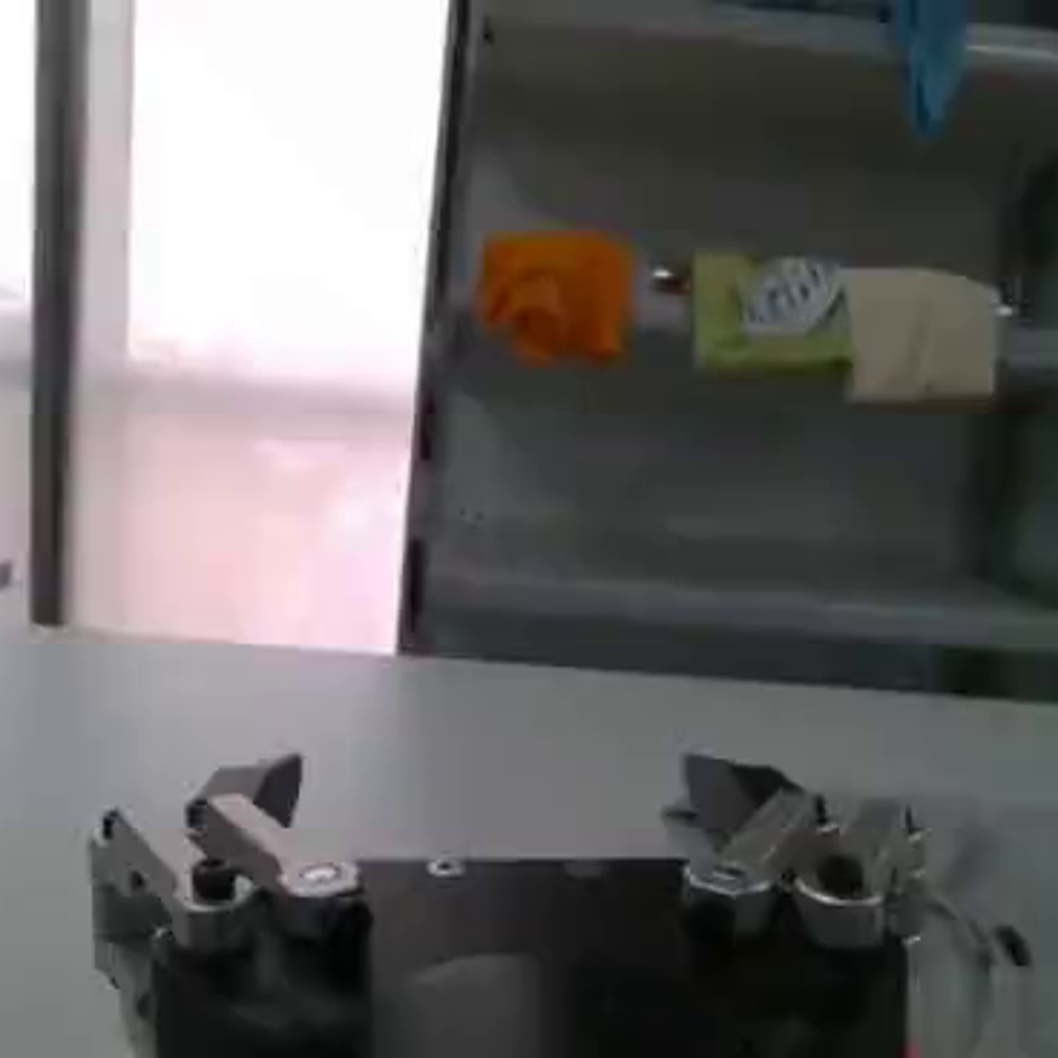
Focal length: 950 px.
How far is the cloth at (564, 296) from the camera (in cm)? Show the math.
True size: about 18.6 cm
Opposite edges: (478, 296), (633, 296)
Size in the image = 633 - 478 = 155 px
Distance from the camera = focal length * true size / size in the image = 950 * 18.6 / 155 = 114.0 cm
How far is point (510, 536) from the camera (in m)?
1.44
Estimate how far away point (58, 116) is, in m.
1.68
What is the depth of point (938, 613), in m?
1.21
